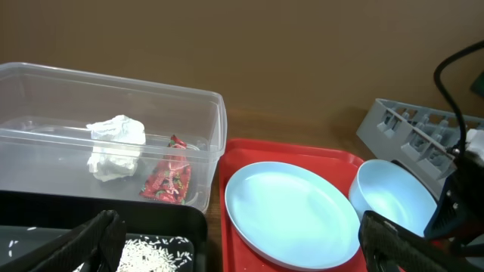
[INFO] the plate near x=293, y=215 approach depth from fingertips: 7.4 inches
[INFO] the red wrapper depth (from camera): 12.6 inches
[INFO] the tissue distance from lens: 12.5 inches
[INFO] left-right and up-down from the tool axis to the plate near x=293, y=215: 2.8 inches to the right; 7.0 inches down
